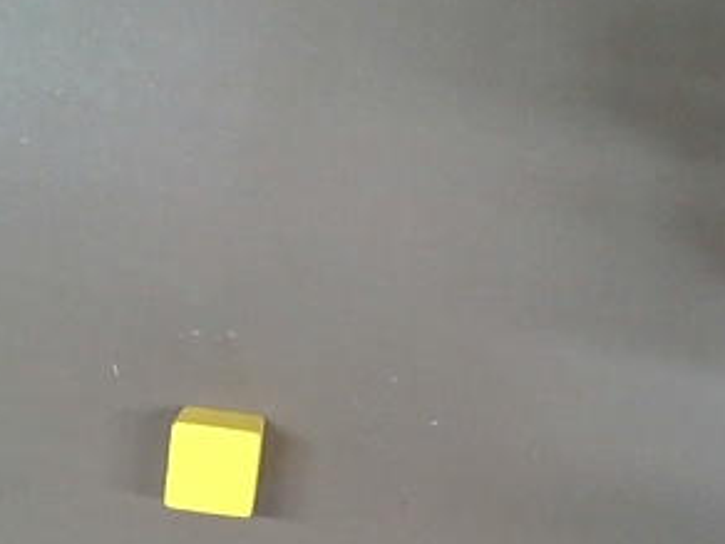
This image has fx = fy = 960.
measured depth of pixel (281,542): 22.5 in.
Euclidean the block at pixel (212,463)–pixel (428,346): 5.6 in.
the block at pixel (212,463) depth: 20.6 in.
